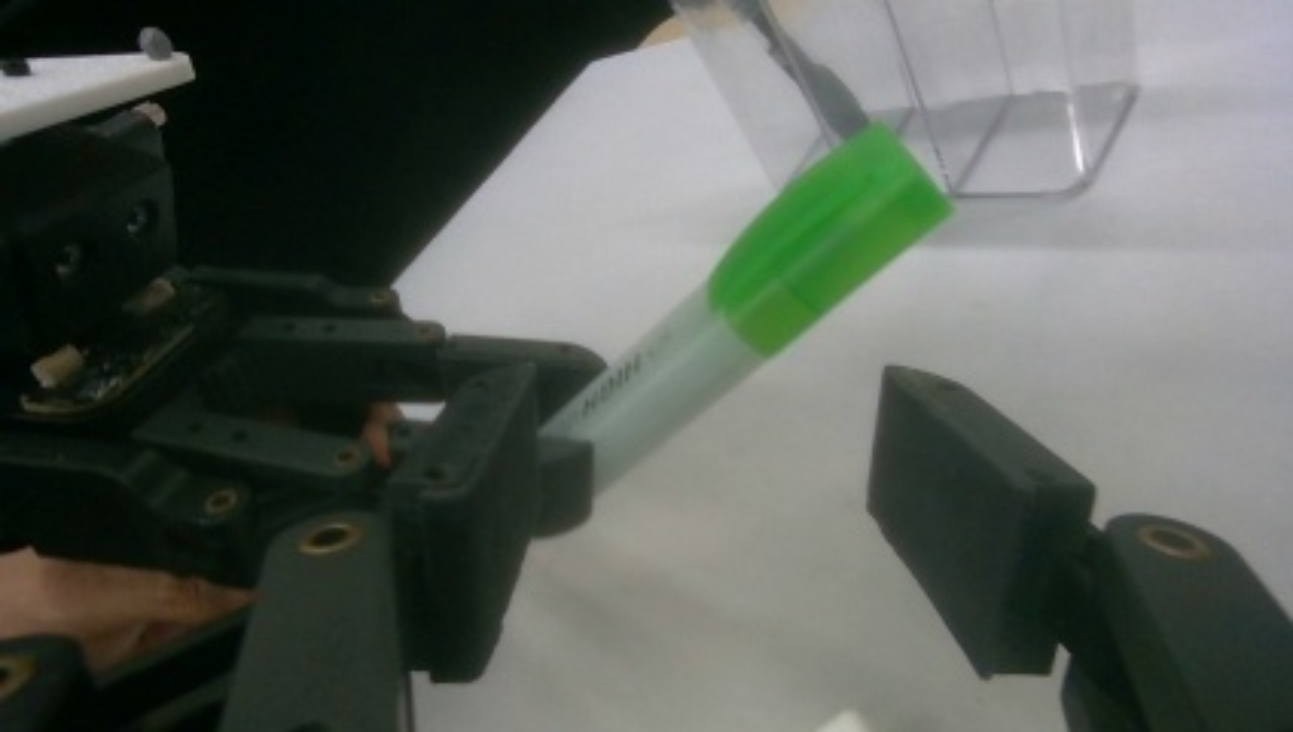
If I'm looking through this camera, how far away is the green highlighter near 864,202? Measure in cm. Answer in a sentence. Measured from the camera, the green highlighter near 864,202 is 10.8 cm away.
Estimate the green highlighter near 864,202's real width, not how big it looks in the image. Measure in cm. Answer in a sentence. The green highlighter near 864,202 is roughly 1.9 cm across.
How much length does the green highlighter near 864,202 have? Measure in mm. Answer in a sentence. Tip to tip, the green highlighter near 864,202 measures about 81 mm.
